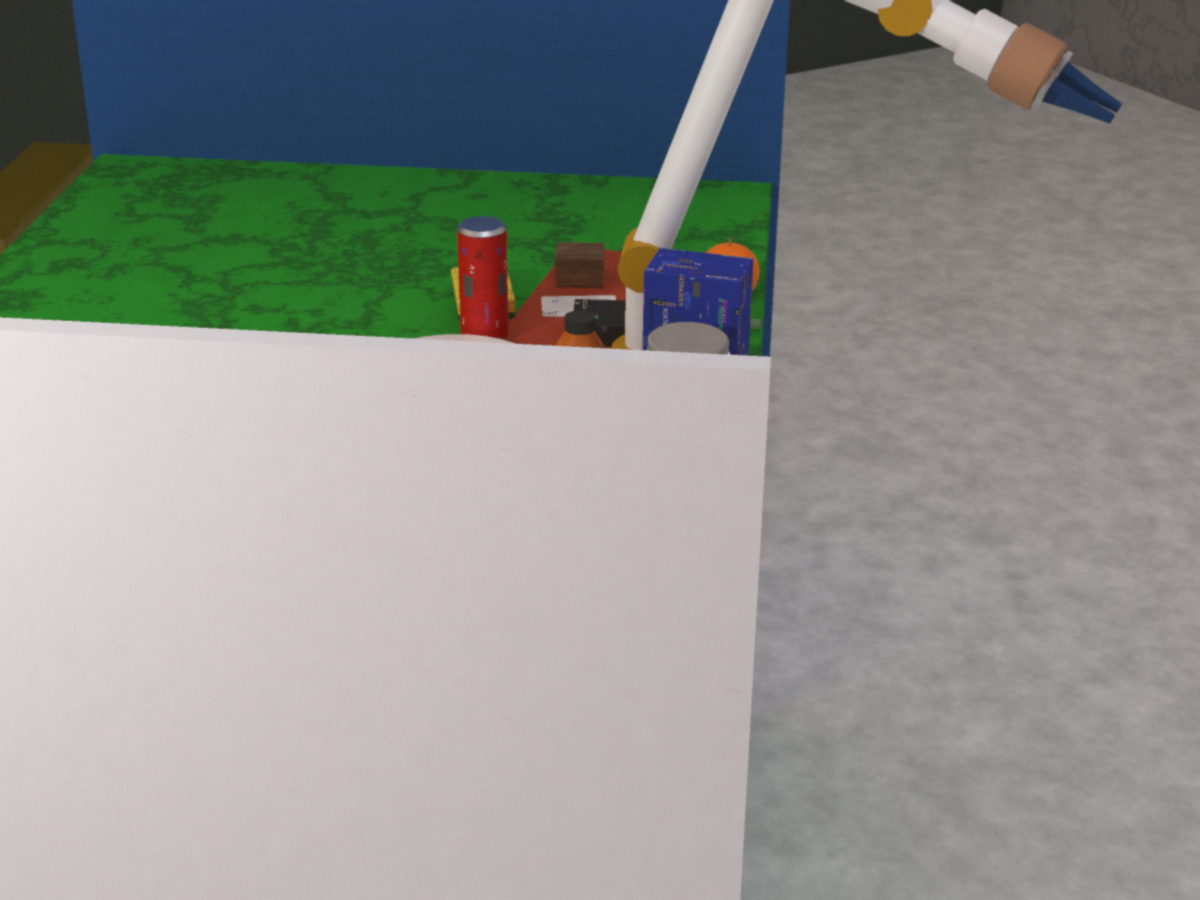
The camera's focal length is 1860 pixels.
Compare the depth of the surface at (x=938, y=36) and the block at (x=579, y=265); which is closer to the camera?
Closer: the surface at (x=938, y=36)
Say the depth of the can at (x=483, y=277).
200 centimetres from the camera.
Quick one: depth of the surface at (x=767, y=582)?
About 328 centimetres.
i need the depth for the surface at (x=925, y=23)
181 centimetres.
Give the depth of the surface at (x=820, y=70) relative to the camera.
589 centimetres or so.
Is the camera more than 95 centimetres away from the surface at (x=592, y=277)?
yes
